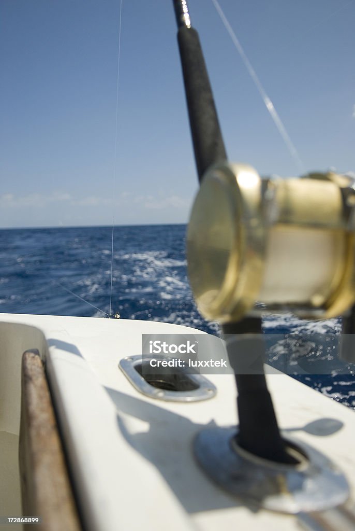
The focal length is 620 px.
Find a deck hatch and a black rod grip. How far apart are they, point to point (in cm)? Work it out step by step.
Deck hatch: at (166, 381), depth ≈ 117.3 cm
Black rod grip: at (200, 103), depth ≈ 95.0 cm
Gap across the image ≈ 47.0 cm
Depth gap = 117.3 − 95.0 = 22.3 cm
Distance = √(gap across the image² + depth gap²) = √(47.0² + 22.3²) = 52.0 cm
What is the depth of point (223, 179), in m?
0.73
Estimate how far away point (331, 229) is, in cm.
72.2
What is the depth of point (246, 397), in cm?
84.1
